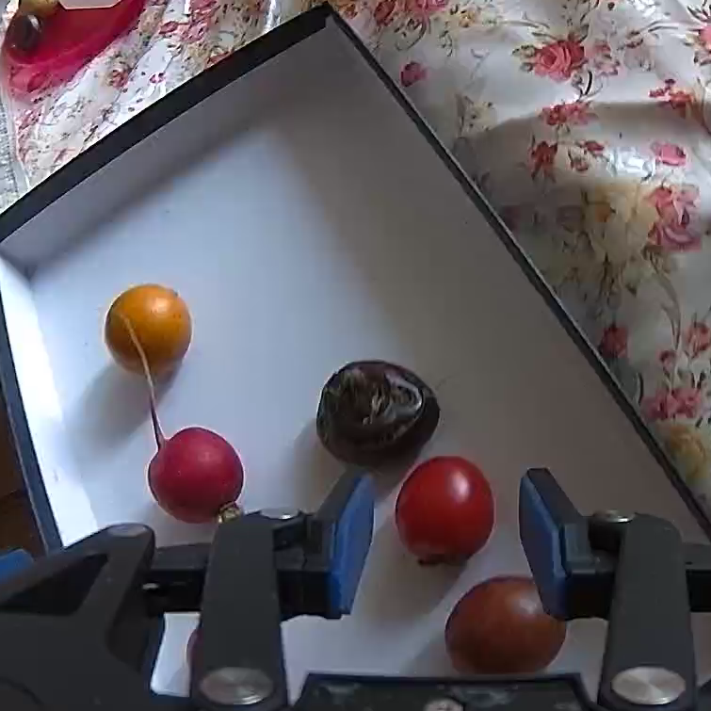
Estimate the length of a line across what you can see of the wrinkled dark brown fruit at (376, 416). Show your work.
Physical span: about 4.2 cm
Opposite edges: (322, 389), (426, 441)
Apparent span = sqrt((426 - 322)^2 + (441 - 389)^2) = 116 px
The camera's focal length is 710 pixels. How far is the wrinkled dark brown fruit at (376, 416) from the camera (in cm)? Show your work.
Depth = focal length * physical span / apparent span = 710 * 4.2 / 116 = 25.7 cm
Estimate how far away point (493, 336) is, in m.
0.266
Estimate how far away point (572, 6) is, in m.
0.286
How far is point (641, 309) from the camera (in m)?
0.236
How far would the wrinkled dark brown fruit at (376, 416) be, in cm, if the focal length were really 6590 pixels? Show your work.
Depth = focal length * physical span / apparent span = 6590 * 4.2 / 116 = 238.6 cm
